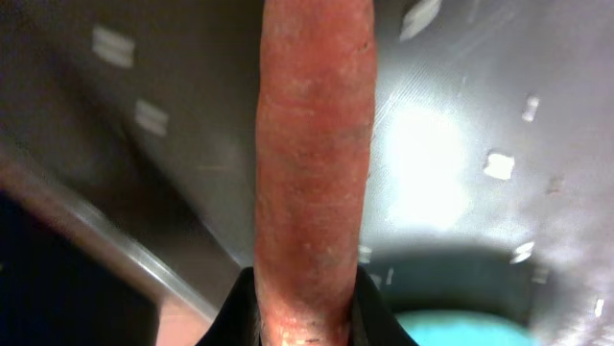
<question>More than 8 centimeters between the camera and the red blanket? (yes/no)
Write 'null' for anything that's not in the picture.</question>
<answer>null</answer>
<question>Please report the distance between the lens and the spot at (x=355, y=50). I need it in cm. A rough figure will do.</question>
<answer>Depth: 5 centimeters.</answer>
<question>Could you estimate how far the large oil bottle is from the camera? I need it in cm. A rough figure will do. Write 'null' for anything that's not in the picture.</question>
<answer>null</answer>
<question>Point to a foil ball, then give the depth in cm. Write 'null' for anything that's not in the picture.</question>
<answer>null</answer>
